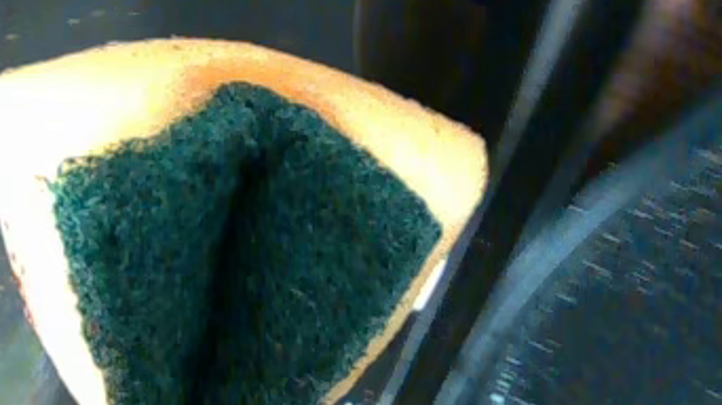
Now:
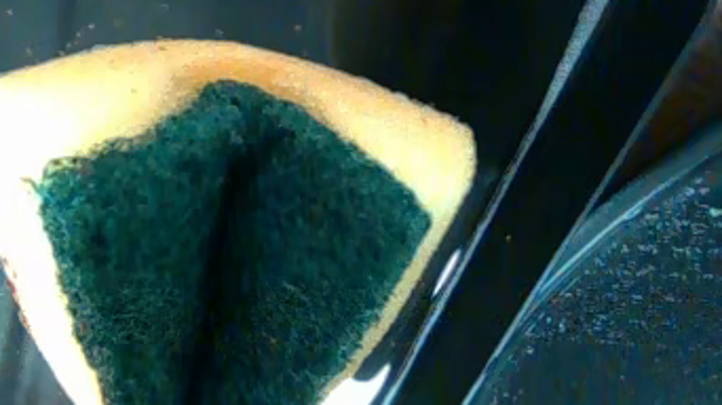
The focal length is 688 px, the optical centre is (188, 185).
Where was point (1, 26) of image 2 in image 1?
[12, 50]
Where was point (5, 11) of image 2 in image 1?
[10, 37]
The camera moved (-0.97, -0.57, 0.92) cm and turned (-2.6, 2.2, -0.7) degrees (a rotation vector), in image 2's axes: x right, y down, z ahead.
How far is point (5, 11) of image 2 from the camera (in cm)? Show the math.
Match in image 1: (10, 37)
Lens distortion: small
Corrected for the turn = (10, 37) rotated by (2.6, -2.2, 0.7) degrees = (-19, 0)
Disparity in x = -19 - 5 = -24 px
Pixels from centre = -19 - 188 = -207 px
Depth = (focal length * move right - pixels from centre * move ahead) / disparity = (688 * (-0.97) - (-207) * 0.92) / (-24) = (-667.36 - (-190.44)) / (-24) = -476.92 / (-24) = 19.9 cm
